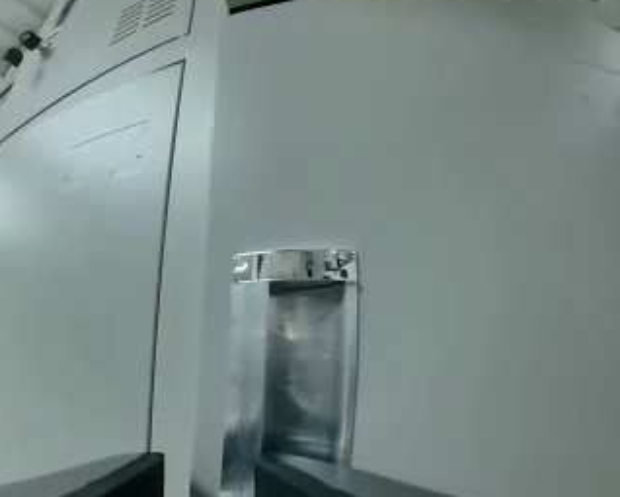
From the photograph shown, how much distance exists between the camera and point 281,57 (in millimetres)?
147

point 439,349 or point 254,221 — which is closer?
point 439,349

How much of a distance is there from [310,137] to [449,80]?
64 millimetres

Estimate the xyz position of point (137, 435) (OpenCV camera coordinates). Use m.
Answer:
(-0.075, 0.086, 0.101)

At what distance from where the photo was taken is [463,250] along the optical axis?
95 mm

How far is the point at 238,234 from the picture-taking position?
0.113 m

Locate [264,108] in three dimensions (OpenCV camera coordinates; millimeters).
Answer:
(-18, -64, 133)

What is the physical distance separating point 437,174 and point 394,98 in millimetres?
39

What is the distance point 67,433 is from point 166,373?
0.259 ft

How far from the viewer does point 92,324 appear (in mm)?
120

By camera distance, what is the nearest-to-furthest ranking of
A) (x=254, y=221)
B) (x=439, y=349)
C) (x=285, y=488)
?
(x=285, y=488), (x=439, y=349), (x=254, y=221)

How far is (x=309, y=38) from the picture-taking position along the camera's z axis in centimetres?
14.3

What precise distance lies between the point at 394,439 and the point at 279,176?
0.101 metres

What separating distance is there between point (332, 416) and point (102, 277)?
0.131 metres

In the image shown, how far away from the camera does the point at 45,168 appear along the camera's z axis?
16.5 cm

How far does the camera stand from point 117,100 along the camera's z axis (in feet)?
0.562

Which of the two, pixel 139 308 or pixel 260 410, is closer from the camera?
pixel 260 410

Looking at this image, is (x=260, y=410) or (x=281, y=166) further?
(x=281, y=166)

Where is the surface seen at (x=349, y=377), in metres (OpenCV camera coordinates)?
(0.014, 0.039, 0.089)

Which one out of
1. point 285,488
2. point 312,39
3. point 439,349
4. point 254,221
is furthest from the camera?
point 312,39

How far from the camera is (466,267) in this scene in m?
0.093

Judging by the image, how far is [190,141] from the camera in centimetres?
14.7

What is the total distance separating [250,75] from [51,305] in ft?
0.564
